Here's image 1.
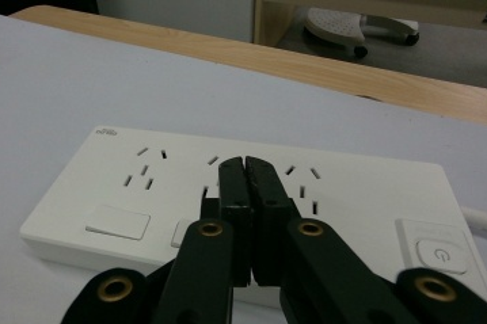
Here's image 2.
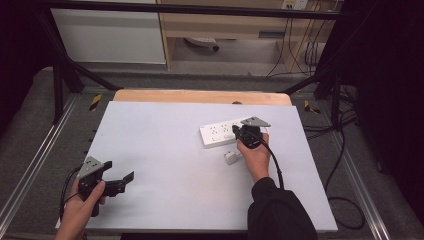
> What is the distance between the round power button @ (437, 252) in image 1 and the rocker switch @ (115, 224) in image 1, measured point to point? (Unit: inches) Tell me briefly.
5.7 inches
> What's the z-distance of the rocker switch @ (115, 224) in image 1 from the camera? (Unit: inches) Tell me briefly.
I'd estimate 5.6 inches.
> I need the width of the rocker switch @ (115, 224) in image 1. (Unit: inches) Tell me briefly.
It measures about 0.5 inches.
